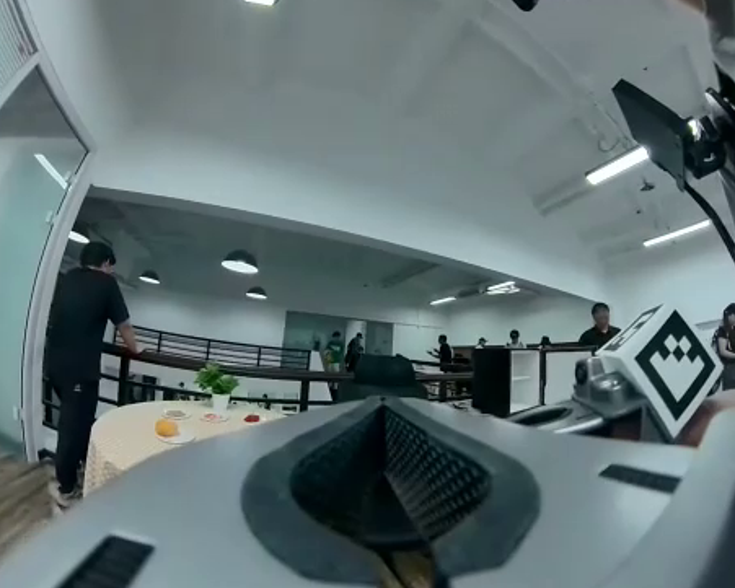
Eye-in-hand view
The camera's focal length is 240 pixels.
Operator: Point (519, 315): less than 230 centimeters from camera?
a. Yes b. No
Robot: b
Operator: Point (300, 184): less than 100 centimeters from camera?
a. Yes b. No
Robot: b
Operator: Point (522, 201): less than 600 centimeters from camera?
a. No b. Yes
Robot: b
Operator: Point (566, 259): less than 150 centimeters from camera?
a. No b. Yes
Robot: a
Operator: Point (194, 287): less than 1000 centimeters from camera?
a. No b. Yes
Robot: b
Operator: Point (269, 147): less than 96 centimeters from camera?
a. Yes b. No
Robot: b
